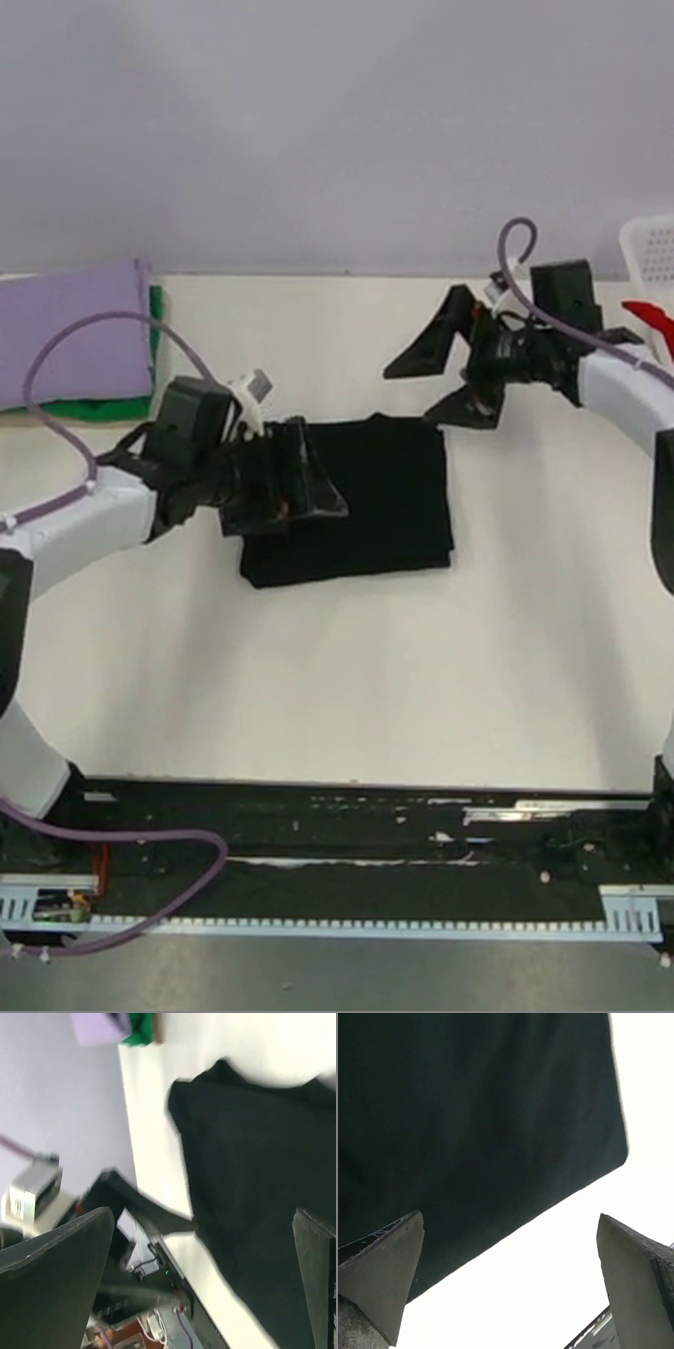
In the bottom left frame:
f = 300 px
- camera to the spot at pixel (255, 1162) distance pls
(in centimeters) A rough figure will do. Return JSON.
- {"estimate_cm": 25}
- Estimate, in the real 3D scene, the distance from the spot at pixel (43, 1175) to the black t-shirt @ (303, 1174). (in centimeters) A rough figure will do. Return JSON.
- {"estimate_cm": 22}
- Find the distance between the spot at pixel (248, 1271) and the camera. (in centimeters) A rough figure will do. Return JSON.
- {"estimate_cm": 30}
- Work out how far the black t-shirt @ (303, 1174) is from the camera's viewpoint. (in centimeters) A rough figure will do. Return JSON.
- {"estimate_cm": 21}
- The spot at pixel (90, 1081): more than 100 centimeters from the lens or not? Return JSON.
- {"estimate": false}
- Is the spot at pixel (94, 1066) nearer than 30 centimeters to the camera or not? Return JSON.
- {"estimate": false}
